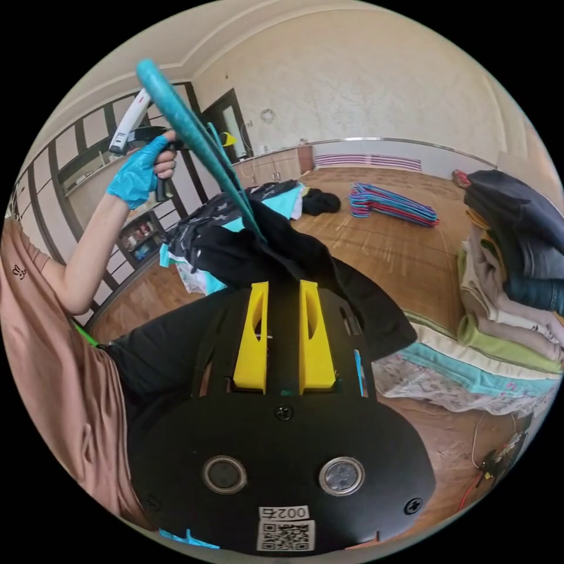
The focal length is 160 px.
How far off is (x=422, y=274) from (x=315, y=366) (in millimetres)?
455

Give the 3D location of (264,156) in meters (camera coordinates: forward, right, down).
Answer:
(1.998, -0.290, -1.888)

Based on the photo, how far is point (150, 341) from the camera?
271mm

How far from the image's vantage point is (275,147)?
2.232 m

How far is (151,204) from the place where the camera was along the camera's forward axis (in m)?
2.502

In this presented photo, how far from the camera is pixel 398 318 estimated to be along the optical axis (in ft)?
0.821

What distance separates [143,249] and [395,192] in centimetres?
404.9

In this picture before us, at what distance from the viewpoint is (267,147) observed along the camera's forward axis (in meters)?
2.295

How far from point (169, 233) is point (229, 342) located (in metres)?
1.026

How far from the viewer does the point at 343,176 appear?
139.6 cm

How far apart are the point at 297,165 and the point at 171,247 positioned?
6.386ft

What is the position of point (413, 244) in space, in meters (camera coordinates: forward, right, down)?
(0.438, 0.429, -0.132)

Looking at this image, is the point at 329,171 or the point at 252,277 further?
the point at 329,171

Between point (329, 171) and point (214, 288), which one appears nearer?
point (214, 288)

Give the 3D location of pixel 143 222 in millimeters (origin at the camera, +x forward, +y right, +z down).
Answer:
(2537, -2935, -1293)

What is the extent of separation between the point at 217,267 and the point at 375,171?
1.976 meters

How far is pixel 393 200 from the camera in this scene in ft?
1.763

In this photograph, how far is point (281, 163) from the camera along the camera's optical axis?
1954mm

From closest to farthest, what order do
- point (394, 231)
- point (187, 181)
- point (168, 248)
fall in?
point (394, 231) < point (168, 248) < point (187, 181)

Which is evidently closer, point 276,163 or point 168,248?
point 168,248

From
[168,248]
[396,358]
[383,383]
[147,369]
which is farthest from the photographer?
[168,248]

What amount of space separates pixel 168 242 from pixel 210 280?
55.1 cm

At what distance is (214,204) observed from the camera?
0.930m
